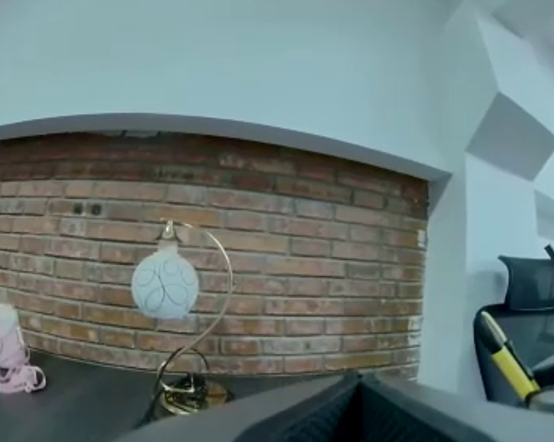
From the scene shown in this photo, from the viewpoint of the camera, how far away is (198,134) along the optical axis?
0.74 meters

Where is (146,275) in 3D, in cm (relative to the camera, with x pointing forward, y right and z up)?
(43.7, -24.4, -9.1)

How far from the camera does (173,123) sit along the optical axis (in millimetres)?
633

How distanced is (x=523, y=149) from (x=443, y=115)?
12.34 inches

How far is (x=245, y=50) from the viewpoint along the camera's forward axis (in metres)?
0.64

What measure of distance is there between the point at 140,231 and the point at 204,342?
35.4cm

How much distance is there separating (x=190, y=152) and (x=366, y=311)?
71.4cm

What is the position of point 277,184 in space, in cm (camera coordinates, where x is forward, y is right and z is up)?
(72.1, -0.2, 10.9)

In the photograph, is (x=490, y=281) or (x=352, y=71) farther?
(x=352, y=71)

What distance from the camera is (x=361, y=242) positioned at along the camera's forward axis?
70.1 centimetres

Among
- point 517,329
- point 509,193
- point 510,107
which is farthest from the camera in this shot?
point 509,193

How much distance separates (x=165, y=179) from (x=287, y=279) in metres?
0.46

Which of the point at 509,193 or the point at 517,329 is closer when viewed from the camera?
the point at 517,329

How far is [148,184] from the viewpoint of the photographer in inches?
27.72

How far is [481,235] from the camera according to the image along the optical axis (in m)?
0.52

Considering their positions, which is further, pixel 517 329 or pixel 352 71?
pixel 352 71

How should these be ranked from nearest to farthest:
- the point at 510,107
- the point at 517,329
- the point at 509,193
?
1. the point at 517,329
2. the point at 510,107
3. the point at 509,193

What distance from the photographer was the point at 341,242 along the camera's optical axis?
699mm

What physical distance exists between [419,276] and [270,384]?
1.943 feet

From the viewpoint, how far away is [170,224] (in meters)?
0.50

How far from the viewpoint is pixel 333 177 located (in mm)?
734

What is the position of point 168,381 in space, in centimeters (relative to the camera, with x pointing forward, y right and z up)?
(55.9, -31.6, -40.3)

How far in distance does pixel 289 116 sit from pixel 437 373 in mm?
881
